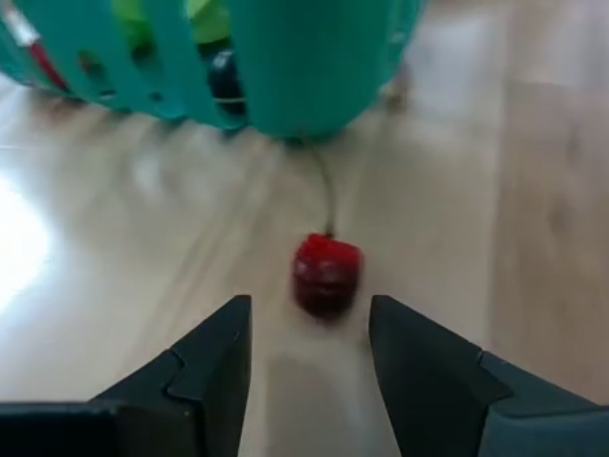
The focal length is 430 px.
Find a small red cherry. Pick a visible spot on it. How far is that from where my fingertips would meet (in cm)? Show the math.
Where the fingertips would meet: at (319, 318), depth ≈ 11.0 cm
Small red cherry: at (327, 258), depth ≈ 11.3 cm
Ahead = object depth - fingertip depth = 11.3 - 11.0 = 0.3 cm
Right of the fingertips ≈ 0.3 cm
Down from the fingertips ≈ -1.5 cm
Total distance = √(ahead² + right² + down²) = √(0.3² + 0.3² + (-1.5)²) = 1.6 cm
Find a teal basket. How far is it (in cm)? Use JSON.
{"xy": [319, 47], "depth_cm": 12.4}
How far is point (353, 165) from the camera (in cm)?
15.6
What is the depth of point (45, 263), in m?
0.139
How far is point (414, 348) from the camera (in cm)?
8.0
